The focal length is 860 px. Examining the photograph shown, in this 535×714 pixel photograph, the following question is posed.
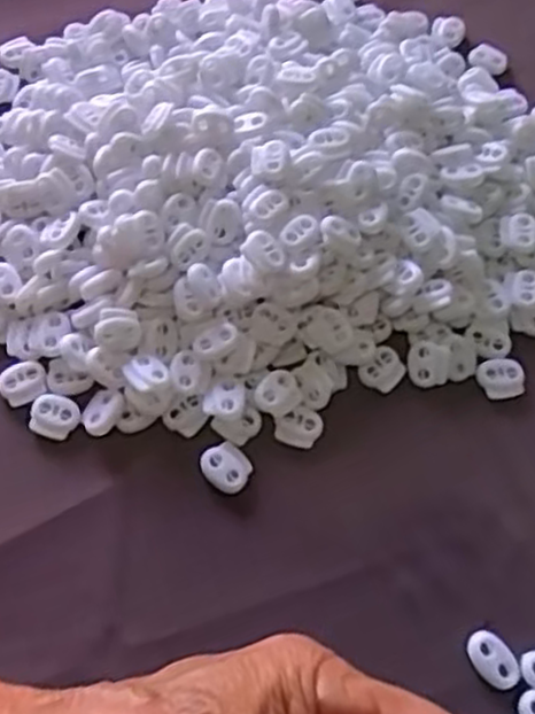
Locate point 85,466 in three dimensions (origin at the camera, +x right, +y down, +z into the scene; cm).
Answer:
(-8.3, 4.9, 39.4)

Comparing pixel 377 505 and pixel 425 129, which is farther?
pixel 425 129

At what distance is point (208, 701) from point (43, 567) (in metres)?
0.19

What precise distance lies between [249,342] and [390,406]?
0.242 ft

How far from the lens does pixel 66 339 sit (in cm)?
39.7

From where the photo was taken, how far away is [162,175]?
1.349 ft

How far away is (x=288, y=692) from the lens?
0.22 m

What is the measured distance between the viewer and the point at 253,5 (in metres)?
0.48

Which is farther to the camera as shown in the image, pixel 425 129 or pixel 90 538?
pixel 425 129

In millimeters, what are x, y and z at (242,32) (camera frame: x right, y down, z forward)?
(-13, -180, 459)

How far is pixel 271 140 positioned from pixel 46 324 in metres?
0.14

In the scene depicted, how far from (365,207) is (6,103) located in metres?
0.20

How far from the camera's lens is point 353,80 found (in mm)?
447

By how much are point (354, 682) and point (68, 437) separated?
0.21m

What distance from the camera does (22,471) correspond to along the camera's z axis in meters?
0.39

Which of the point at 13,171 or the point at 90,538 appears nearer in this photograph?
the point at 90,538

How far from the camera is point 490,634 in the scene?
384 mm

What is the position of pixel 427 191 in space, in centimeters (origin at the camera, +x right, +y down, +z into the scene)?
(8.1, -8.4, 43.4)

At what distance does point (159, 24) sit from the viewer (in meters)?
0.46

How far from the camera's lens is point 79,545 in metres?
0.38

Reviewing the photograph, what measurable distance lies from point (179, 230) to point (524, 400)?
18.3 centimetres
